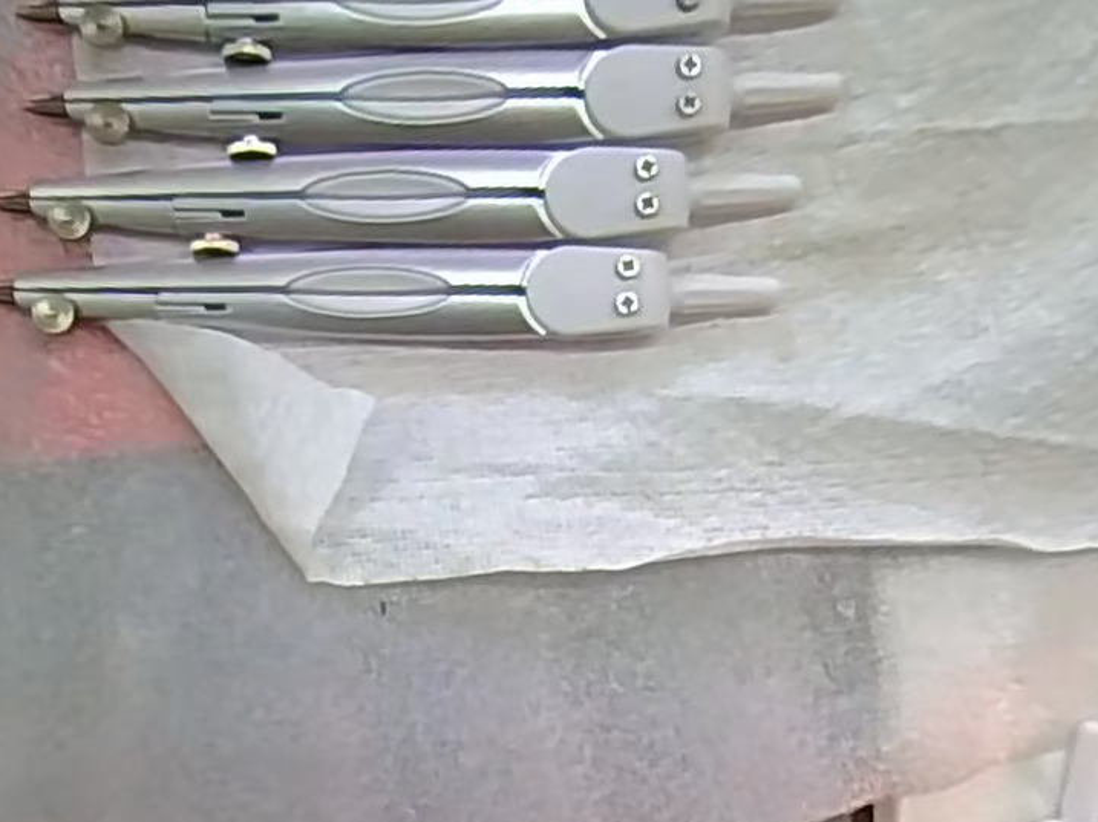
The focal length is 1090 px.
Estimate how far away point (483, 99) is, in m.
0.174
